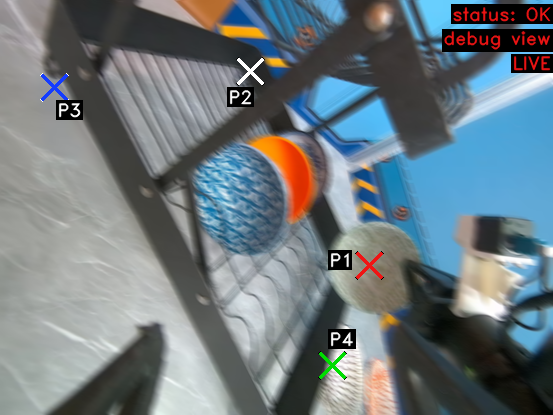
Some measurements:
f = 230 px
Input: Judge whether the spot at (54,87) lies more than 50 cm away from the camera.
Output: no
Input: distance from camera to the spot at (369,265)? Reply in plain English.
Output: From where the picture was taken, the spot at (369,265) is about 33.8 cm away.
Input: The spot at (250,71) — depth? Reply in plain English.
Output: The picture puts the spot at (250,71) at a depth of 41.0 cm.
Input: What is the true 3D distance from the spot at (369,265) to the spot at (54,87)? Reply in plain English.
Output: Straight-line distance, the spot at (369,265) to the spot at (54,87): 40.4 cm.
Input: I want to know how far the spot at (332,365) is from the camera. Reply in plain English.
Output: The spot at (332,365) lies at roughly 38.2 cm from the camera.
